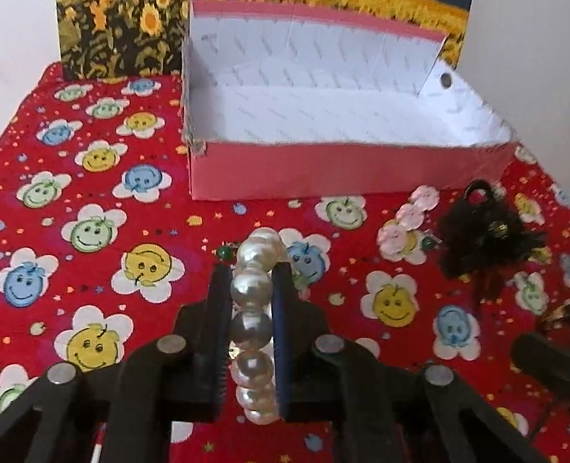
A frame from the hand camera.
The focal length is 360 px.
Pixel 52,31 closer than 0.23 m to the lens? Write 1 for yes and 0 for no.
0
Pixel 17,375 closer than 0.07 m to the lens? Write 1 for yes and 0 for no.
0
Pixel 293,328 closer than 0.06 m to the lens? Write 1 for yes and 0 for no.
0
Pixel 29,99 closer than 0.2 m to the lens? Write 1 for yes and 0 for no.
0
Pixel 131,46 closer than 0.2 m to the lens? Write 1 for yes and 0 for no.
0
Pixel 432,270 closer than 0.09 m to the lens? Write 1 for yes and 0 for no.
0
